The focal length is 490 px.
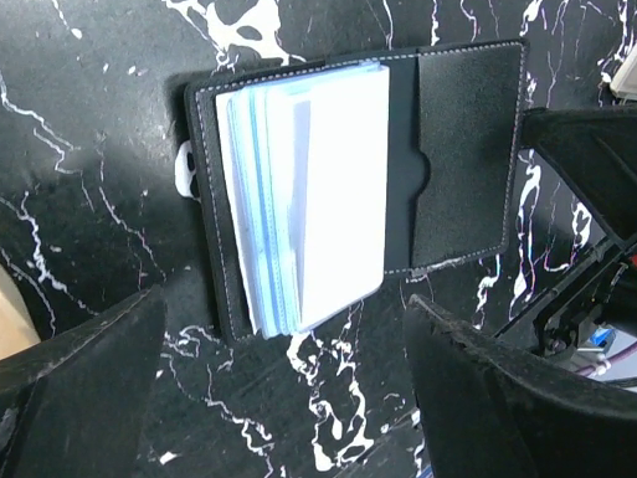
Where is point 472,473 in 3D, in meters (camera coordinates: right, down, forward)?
(0.030, 0.045, 0.095)

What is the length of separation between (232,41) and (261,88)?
2.3 centimetres

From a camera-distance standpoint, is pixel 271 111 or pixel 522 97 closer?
pixel 271 111

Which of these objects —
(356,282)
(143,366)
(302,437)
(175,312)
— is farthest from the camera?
(302,437)

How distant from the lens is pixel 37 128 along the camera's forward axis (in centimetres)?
13.4

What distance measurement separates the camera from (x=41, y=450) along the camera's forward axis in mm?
74

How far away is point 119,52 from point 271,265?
87 mm

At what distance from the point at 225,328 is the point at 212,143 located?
0.074 meters

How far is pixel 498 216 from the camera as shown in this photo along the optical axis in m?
0.248

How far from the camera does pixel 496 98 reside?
220 mm

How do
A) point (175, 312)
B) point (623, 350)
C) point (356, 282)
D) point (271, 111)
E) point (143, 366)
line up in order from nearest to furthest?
point (143, 366) < point (271, 111) < point (175, 312) < point (356, 282) < point (623, 350)

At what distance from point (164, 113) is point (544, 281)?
1.003 ft

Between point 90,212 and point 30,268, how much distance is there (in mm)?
25

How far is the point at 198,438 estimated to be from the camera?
0.208 m

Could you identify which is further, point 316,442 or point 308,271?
point 316,442

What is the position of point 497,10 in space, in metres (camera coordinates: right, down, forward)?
(0.085, -0.109, 0.237)

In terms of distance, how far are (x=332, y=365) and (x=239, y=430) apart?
0.183 ft

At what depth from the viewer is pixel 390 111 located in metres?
0.199

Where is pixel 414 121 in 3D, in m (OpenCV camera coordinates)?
(0.040, -0.049, 0.206)

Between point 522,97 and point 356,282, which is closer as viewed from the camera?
point 356,282

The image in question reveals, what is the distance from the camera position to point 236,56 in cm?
16.4

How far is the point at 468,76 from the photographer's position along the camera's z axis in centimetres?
20.9

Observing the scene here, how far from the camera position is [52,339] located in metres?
0.099
